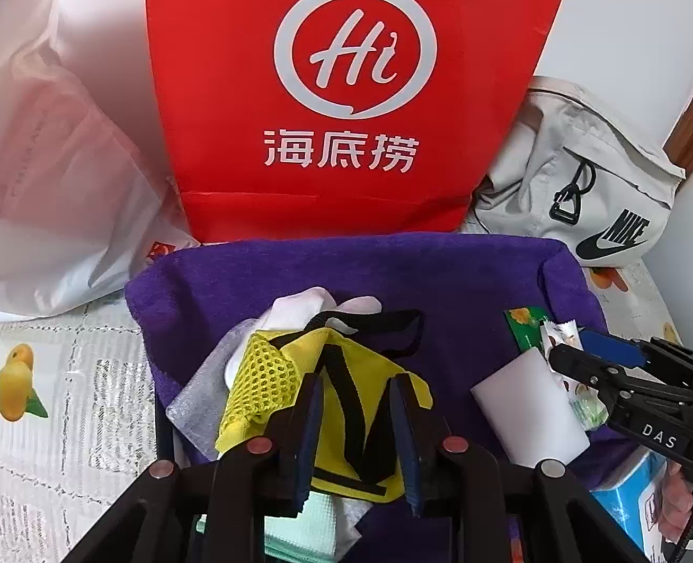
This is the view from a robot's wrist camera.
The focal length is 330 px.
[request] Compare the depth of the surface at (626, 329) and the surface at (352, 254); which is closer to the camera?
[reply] The surface at (352, 254).
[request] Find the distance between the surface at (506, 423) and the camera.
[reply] Approx. 17.0 centimeters.
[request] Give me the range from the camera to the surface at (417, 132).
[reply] Approx. 18.4 centimeters.
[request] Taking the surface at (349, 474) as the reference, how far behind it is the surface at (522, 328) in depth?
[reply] Approx. 10.6 centimeters.
